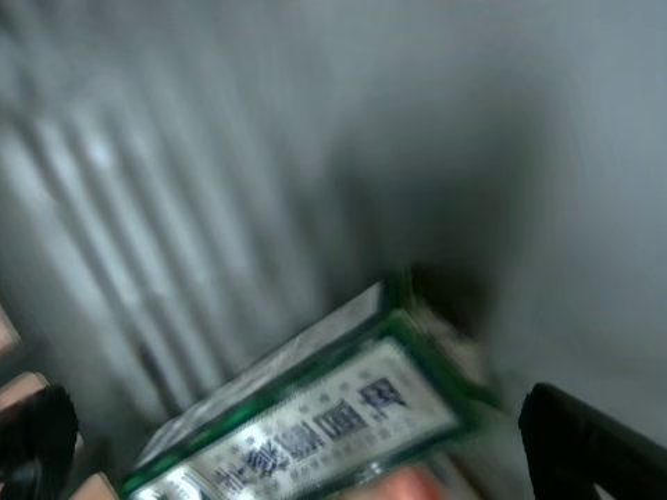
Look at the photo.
lens-to-surface at (221, 45) distance ... 11 centimeters.
distance between the surface at (371, 143) and the surface at (480, 246) ... 4 centimeters.
depth to the surface at (371, 143) ... 11 centimeters.
the surface at (502, 122) depth estimate ... 11 centimeters.
viewer distance to the surface at (455, 192) ... 12 centimeters.
the surface at (480, 246) distance to camera ... 12 centimeters.
range to the surface at (549, 136) ... 11 centimeters.
